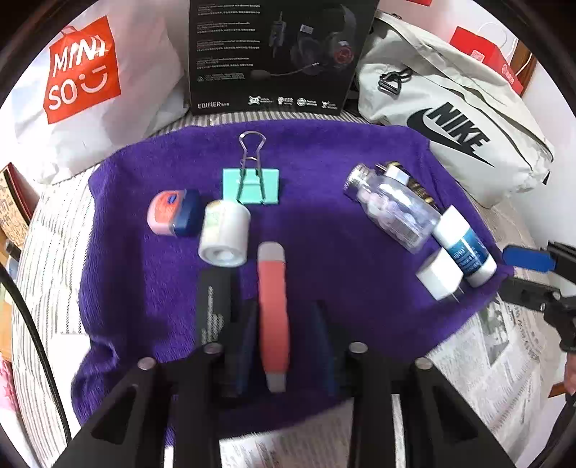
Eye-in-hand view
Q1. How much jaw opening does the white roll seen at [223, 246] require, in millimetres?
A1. 28 mm.

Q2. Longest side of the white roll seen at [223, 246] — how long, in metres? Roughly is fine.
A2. 0.04 m.

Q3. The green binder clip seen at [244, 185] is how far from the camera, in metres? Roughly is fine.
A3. 0.16 m.

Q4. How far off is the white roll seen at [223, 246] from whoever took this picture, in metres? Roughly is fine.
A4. 0.12 m.

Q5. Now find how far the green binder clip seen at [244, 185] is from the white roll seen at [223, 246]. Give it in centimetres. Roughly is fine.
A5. 6 cm.

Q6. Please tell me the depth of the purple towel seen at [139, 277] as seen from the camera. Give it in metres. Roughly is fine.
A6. 0.12 m.

